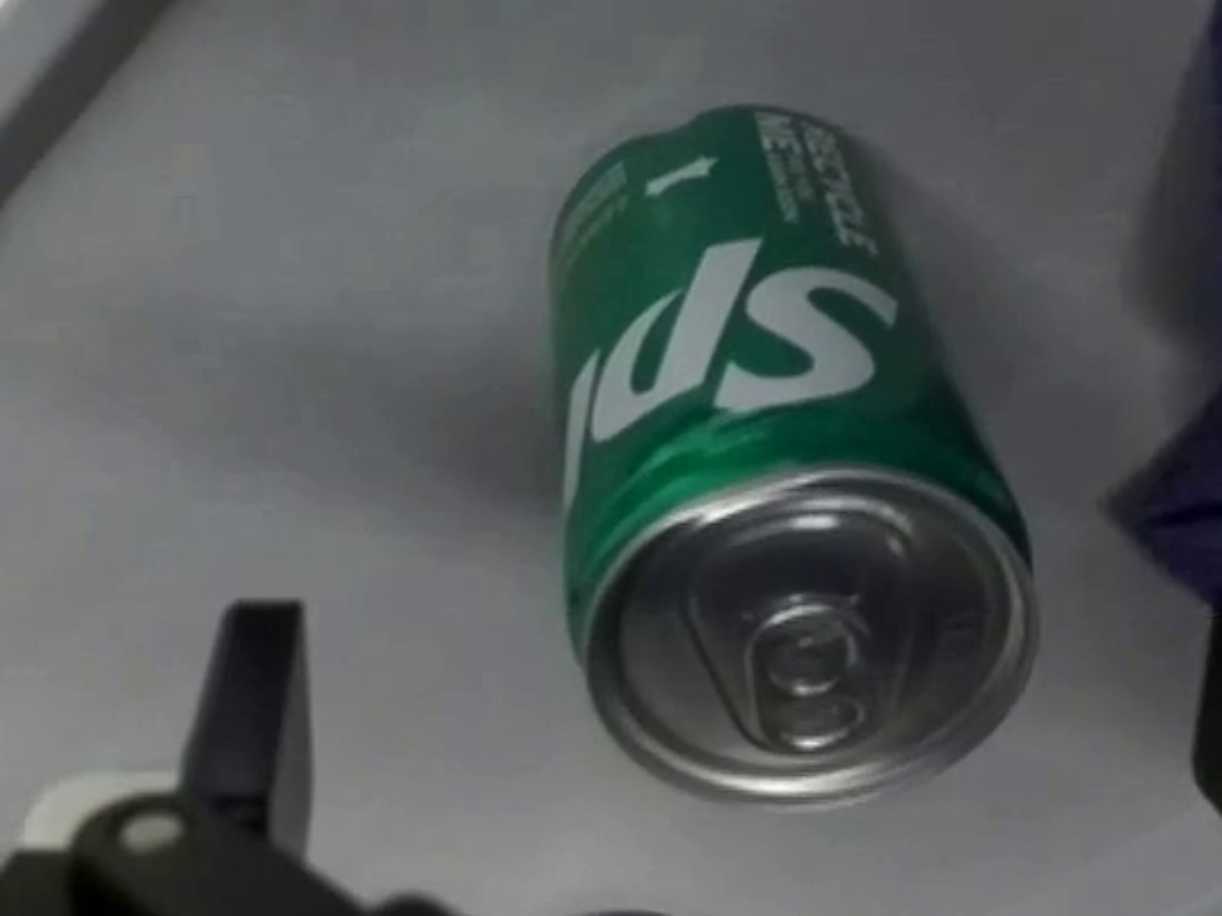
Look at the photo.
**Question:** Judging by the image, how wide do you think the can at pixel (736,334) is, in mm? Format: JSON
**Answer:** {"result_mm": 51}

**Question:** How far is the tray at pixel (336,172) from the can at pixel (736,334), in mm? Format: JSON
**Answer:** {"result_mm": 97}

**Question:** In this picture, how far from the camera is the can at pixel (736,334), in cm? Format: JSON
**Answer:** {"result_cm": 21}

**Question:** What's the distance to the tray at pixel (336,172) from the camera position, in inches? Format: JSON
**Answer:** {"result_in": 11}

